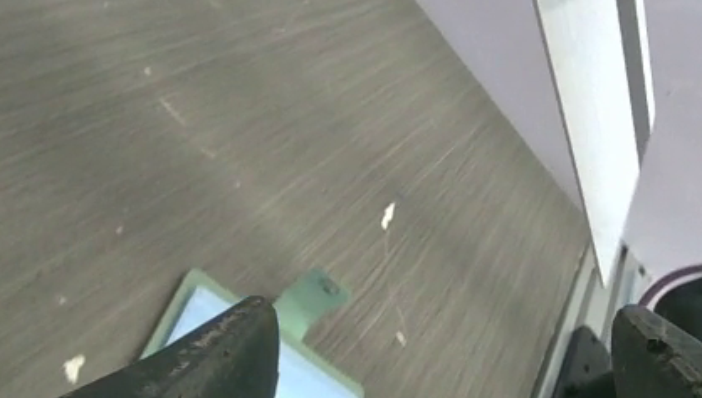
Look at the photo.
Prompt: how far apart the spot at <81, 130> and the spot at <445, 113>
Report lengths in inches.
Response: Around 13.3 inches, point to point.

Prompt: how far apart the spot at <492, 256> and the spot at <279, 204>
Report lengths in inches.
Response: Around 7.8 inches, point to point.

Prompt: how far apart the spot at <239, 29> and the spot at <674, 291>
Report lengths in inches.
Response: Around 12.4 inches, point to point.

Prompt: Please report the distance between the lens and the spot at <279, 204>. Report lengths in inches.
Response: Depth: 15.8 inches.

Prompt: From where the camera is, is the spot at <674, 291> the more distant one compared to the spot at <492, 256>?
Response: no

